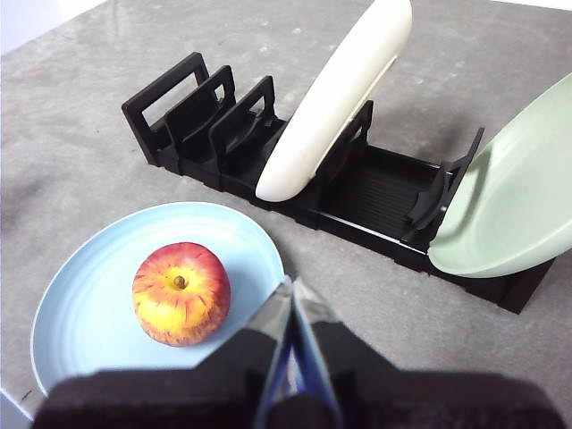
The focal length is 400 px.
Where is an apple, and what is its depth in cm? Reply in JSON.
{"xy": [182, 294], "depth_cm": 27.5}
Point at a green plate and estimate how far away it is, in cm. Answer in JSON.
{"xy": [514, 209], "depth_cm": 30.9}
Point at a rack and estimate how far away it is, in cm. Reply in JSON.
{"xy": [374, 193], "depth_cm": 40.0}
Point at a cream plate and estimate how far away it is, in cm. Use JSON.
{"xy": [340, 97], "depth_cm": 25.0}
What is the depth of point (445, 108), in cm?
48.2
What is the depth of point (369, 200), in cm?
39.4
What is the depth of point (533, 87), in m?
0.491
